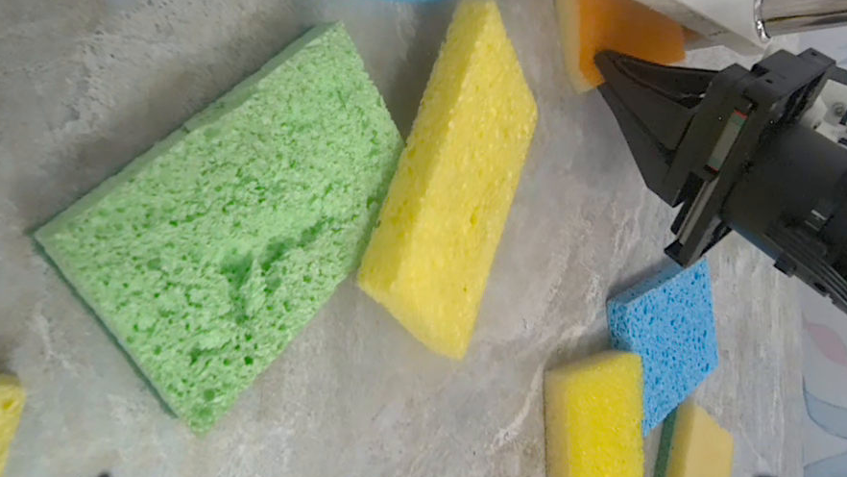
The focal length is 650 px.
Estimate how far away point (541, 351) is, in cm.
33.8
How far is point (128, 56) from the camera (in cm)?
19.7
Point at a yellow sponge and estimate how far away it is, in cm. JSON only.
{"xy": [432, 245], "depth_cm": 23.8}
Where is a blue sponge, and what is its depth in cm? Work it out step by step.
Pixel: (663, 322)
Opposite edges: (656, 275), (674, 408)
Apparent size = √((674 − 656)² + (408 − 275)²) = 134 px
Real size ≈ 8.0 cm
Depth = focal length × real size ÷ apparent size = 650 × 8.0 ÷ 134 = 38.8 cm
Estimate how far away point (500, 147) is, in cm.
28.5
